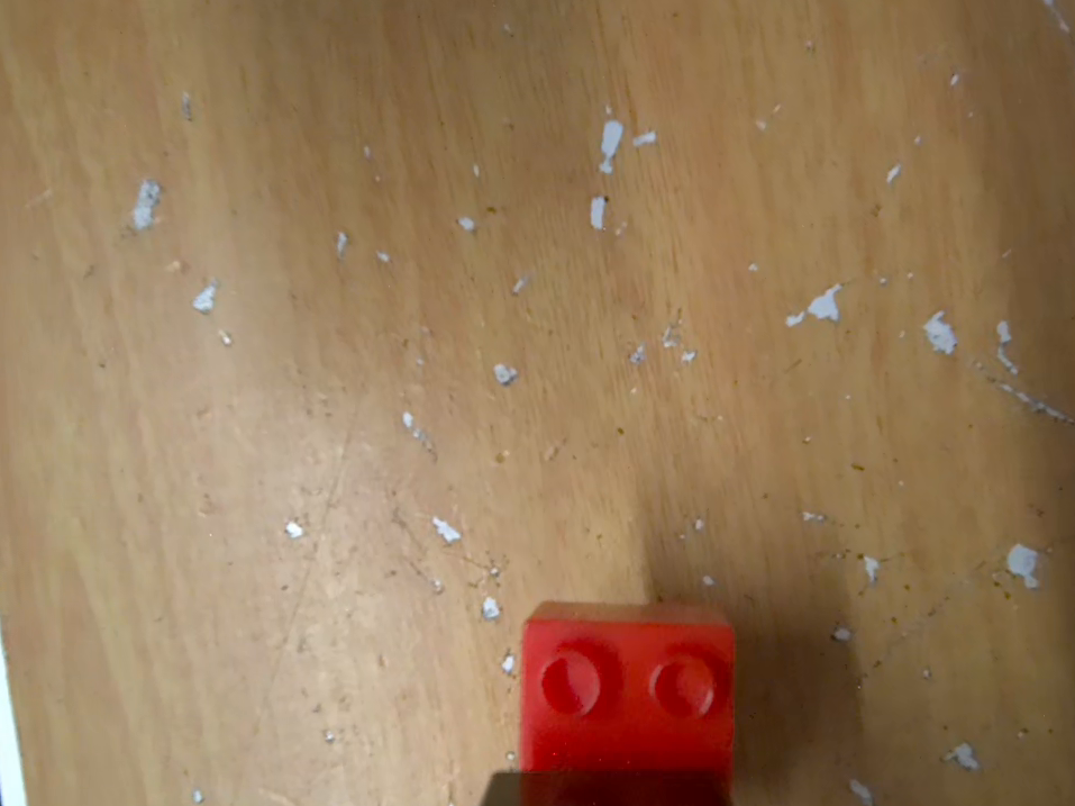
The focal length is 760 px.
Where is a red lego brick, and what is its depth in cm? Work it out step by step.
Location: (623, 670)
Edges: (522, 683), (733, 695)
Size in pixels = sqrt((733 - 522)^2 + (695 - 683)^2) = 211 px
Real size: about 2.8 cm
Distance from the camera = focal length * real size / size in pixels = 760 * 2.8 / 211 = 10.1 cm
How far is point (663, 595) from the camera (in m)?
0.167
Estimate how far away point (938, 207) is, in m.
0.164
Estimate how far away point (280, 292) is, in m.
0.174
